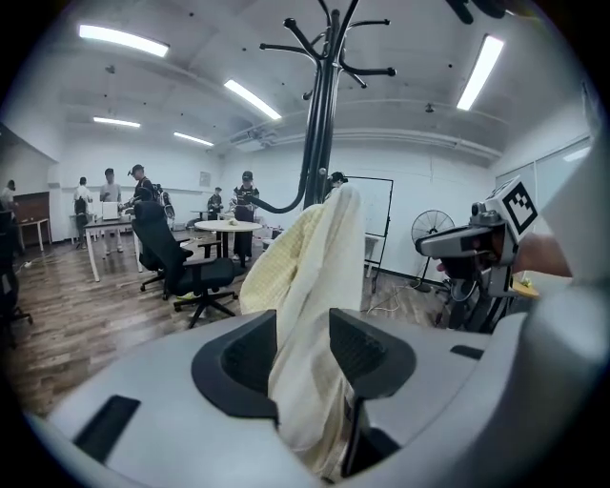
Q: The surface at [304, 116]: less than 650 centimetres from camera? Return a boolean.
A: true
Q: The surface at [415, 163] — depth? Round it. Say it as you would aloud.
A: two hundred twenty-eight centimetres
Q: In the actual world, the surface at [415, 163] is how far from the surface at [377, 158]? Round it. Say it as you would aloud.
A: seventy-nine centimetres
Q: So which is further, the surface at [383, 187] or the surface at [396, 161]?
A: the surface at [396, 161]
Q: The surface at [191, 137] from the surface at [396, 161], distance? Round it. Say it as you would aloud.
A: five hundred fifteen centimetres
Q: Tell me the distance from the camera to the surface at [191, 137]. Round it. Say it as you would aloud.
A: two hundred eighty-three centimetres
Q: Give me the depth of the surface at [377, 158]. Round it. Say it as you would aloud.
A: two hundred sixty-three centimetres
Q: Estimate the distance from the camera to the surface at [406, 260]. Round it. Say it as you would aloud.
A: two hundred fifty-three centimetres
